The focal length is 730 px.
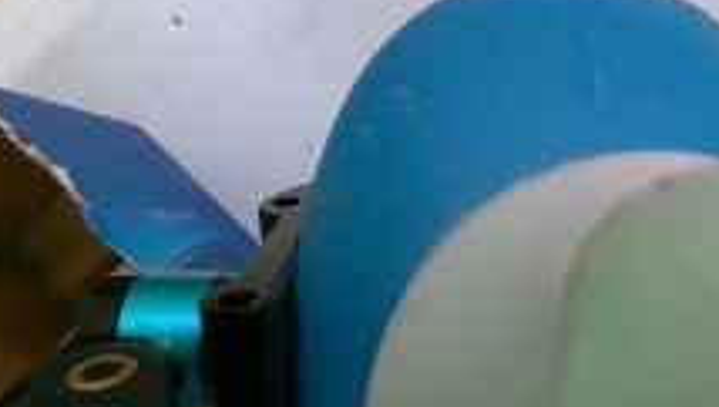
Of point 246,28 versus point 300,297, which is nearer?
point 300,297

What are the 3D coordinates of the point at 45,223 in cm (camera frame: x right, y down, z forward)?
(-17.2, 1.2, 43.7)

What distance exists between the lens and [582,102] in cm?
7.8

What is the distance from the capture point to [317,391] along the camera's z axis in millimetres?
87

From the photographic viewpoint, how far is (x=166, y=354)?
83 mm

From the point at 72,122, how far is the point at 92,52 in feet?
0.382

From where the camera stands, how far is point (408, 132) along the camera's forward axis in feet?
0.275

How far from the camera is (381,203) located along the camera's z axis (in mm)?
83

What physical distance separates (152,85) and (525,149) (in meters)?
0.385

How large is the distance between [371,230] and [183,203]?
300 millimetres

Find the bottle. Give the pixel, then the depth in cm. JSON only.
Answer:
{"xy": [552, 119], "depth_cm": 7.7}

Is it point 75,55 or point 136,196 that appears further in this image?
point 75,55

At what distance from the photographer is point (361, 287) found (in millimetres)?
82

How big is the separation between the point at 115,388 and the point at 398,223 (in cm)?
3.2

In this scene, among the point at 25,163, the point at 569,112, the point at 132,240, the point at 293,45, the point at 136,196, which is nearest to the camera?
the point at 569,112

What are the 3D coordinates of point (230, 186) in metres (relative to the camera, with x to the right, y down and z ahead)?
(-0.070, -0.009, 0.426)

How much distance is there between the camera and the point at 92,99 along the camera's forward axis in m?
0.437

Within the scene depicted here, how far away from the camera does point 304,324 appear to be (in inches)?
3.54
